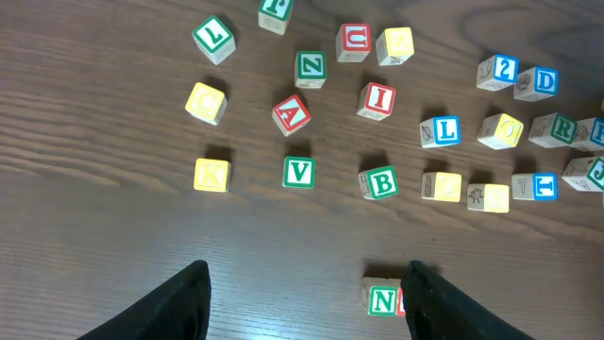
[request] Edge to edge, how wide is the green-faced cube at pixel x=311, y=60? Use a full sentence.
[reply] The breadth of the green-faced cube at pixel x=311, y=60 is about 3.2 cm.
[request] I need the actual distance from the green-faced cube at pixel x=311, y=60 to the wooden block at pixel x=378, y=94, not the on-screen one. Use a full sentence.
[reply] From the green-faced cube at pixel x=311, y=60 to the wooden block at pixel x=378, y=94 it is 7.9 cm.
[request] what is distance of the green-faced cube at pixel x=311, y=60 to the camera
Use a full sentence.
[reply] The z-distance from the camera to the green-faced cube at pixel x=311, y=60 is 31.5 cm.
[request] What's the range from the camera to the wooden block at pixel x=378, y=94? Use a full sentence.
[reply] The estimated depth of the wooden block at pixel x=378, y=94 from the camera is 32.3 cm.
